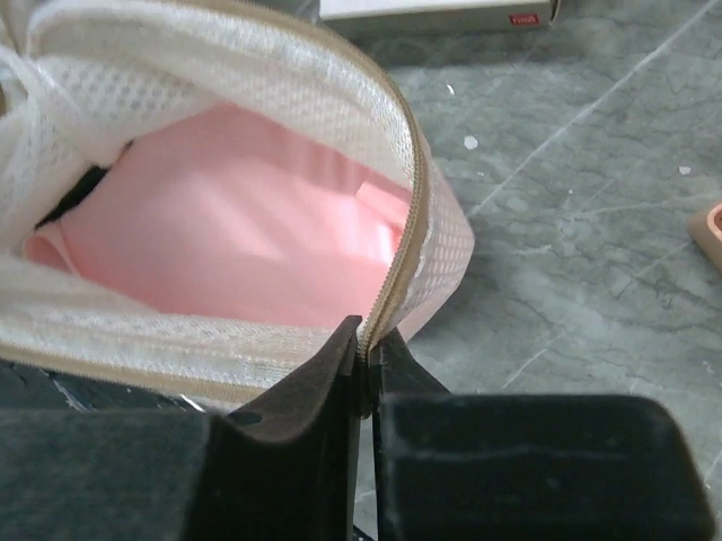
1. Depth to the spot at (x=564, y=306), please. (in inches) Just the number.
9.1
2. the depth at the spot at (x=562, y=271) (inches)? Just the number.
9.1
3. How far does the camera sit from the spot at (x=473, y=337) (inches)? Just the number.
9.9
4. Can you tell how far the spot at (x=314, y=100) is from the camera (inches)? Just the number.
6.2
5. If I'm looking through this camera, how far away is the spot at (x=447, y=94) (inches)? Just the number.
9.9
